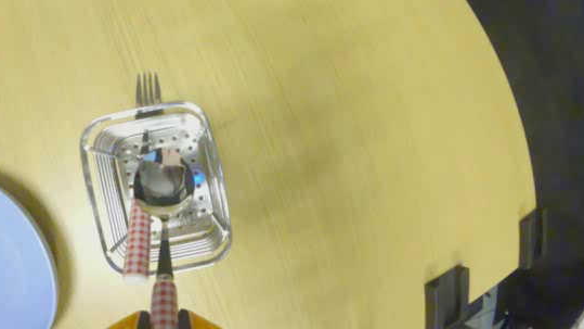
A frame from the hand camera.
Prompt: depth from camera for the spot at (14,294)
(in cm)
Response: 22.6

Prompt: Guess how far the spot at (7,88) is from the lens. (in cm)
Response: 24.1

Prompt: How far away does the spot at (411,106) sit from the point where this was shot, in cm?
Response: 35.9

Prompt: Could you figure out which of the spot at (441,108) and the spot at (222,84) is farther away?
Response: spot at (441,108)

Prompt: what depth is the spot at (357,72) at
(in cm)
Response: 34.2

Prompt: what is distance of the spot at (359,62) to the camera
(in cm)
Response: 34.5

